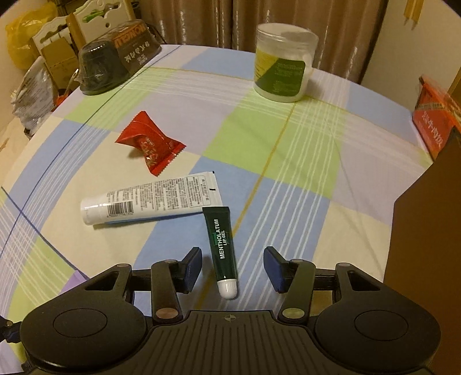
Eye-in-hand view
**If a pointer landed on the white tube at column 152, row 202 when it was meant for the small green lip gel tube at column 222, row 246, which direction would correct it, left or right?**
right

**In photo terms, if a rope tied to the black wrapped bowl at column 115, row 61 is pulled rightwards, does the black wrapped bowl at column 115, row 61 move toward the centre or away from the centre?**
toward the centre

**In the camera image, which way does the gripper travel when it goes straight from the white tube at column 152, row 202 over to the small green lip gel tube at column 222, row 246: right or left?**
right

